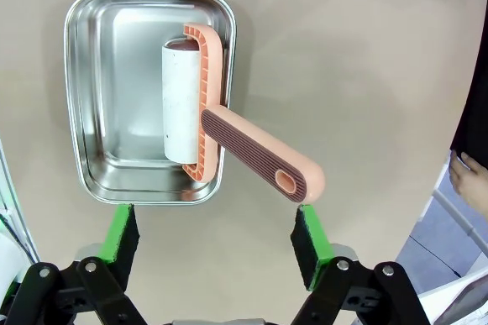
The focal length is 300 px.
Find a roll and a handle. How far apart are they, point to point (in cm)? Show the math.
Roll: at (181, 55), depth ≈ 22.3 cm
Handle: at (287, 170), depth ≈ 16.0 cm
Gap across the image ≈ 10.4 cm
Depth gap = 22.3 - 16.0 = 6.3 cm
Total distance = √(gap across the image² + depth gap²) = √(10.4² + 6.3²) = 12.2 cm
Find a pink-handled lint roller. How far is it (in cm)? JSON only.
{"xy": [194, 111], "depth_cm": 24.0}
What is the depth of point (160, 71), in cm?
27.2
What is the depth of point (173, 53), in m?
0.225
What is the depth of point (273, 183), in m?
0.173
